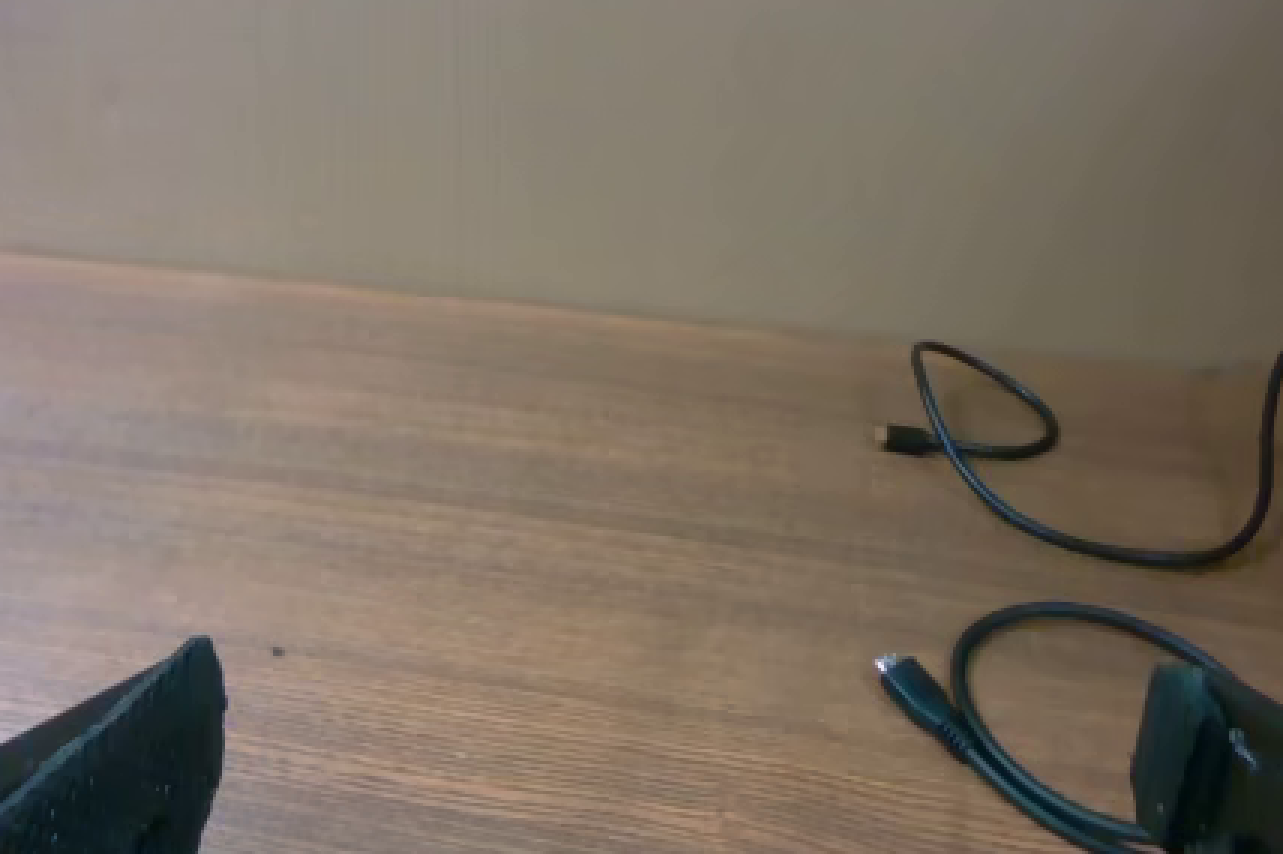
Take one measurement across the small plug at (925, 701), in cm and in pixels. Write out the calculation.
True size ≈ 4.2 cm
Opposite edges: (880, 656), (969, 745)
Size in pixels = √((969 − 880)² + (745 − 656)²) = 126 px
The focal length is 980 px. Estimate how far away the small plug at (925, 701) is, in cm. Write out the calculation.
Depth = focal length × true size / size in pixels = 980 × 4.2 / 126 = 32.7 cm
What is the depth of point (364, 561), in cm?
40.0
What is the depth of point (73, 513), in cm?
41.5
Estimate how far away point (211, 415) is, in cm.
49.6
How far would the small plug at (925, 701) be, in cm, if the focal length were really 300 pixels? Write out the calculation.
Depth = focal length × true size / size in pixels = 300 × 4.2 / 126 = 10.0 cm
